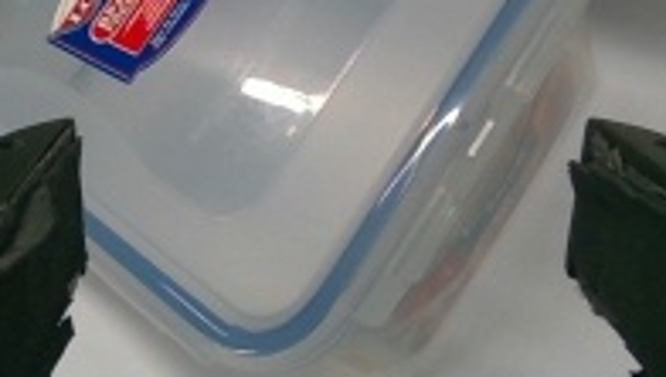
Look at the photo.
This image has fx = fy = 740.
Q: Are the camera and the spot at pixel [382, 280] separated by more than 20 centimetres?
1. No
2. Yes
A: 1. No
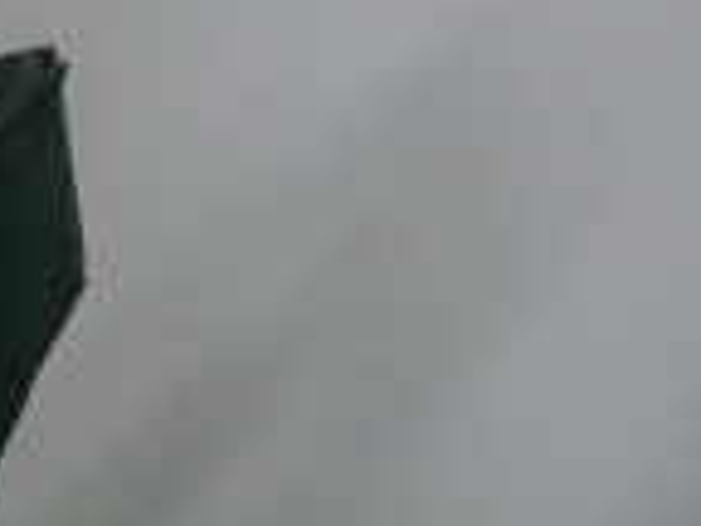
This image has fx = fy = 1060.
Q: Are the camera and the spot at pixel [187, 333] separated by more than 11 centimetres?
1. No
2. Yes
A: 2. Yes
